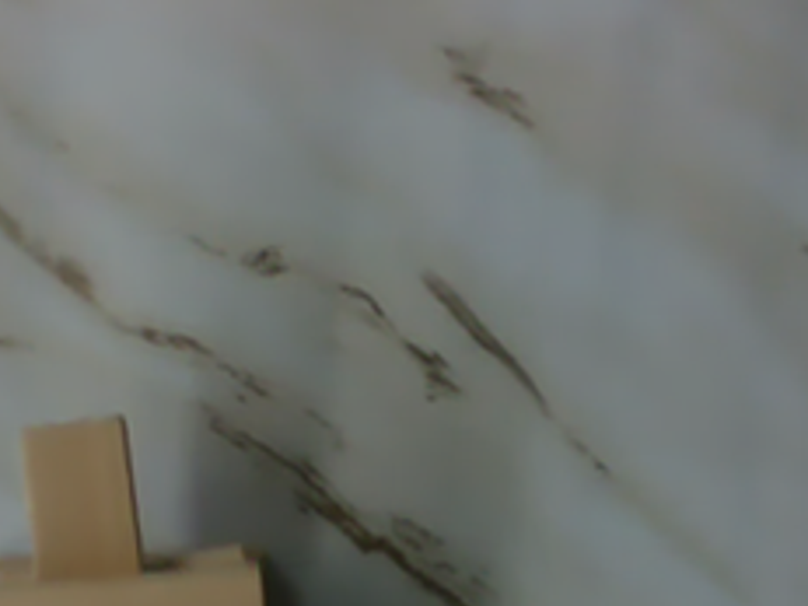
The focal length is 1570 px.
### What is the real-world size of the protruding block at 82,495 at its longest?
approximately 3.7 centimeters

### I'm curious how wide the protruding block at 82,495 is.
approximately 2.4 centimeters

